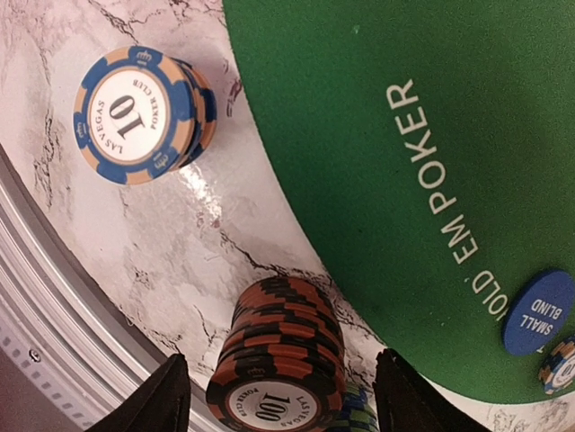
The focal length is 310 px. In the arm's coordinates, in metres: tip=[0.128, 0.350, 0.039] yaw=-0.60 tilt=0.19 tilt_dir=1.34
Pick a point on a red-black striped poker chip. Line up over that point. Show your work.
Red-black striped poker chip: pixel (260, 393)
Where the gripper would land: (283, 370)
Gap right in the image ≈ -0.005 m
Gap up in the image ≈ 0.007 m (measured parallel to the ground, though from here the point appears below the landing spot)
Image right, in the arm's axes = (cos(yaw), sin(yaw)) = (cos(-0.60), sin(-0.60)) = (0.825, -0.565)
Image up, in the arm's axes = (-sin(yaw), cos(yaw)) = (0.565, 0.825)
Move = gap right × image right + gap up × image up = -0.005 × (0.825, -0.565) + 0.007 × (0.565, 0.825) = (0.000, 0.009) m
New position = tip + move = (0.128, 0.350) + (0.000, 0.009) = (0.128, 0.359) m
Distance to move = √(0.000² + 0.009²) = 0.009 m
Lined up already (within 0.02 m)? 0.009 < 0.02, so yes
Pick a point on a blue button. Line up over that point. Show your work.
Blue button: pixel (540, 310)
Where the gripper would land: (283, 370)
Gap right in the image ≈ 0.122 m
Gap up in the image ≈ 0.000 m
Image right, in the arm's axes = (cos(yaw), sin(yaw)) = (cos(-0.60), sin(-0.60)) = (0.825, -0.565)
Image up, in the arm's axes = (-sin(yaw), cos(yaw)) = (0.565, 0.825)
Move = gap right × image right + gap up × image up = 0.122 × (0.825, -0.565) + 0.000 × (0.565, 0.825) = (0.101, -0.069) m
New position = tip + move = (0.128, 0.350) + (0.101, -0.069) = (0.229, 0.281) m
Distance to move = √(0.101² + (-0.069)²) = 0.122 m
Lined up already (within 0.02 m)? 0.122 ≥ 0.02, so no
